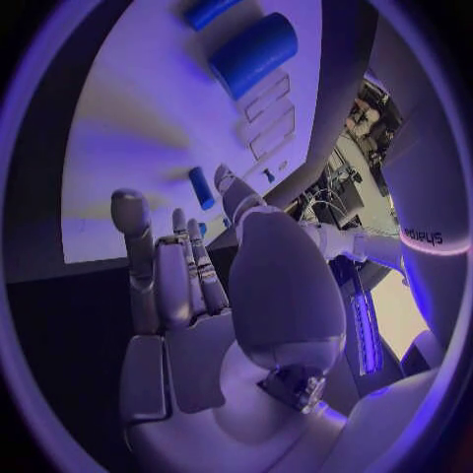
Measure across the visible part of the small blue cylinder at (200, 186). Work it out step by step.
Physical span ≈ 4.1 cm
Edges: (193, 169), (209, 208)
Span in pixels = √((209 - 193)² + (208 - 169)²) = 42 px
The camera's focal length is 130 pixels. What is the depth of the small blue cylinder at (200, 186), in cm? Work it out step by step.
Distance from the camera = focal length × physical span / span in pixels = 130 × 4.1 / 42 = 12.7 cm
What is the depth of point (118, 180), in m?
0.10
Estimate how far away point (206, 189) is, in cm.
13.1
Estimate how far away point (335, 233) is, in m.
0.41
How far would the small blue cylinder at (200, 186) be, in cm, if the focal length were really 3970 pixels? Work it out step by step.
Distance from the camera = focal length × physical span / span in pixels = 3970 × 4.1 / 42 = 387.5 cm
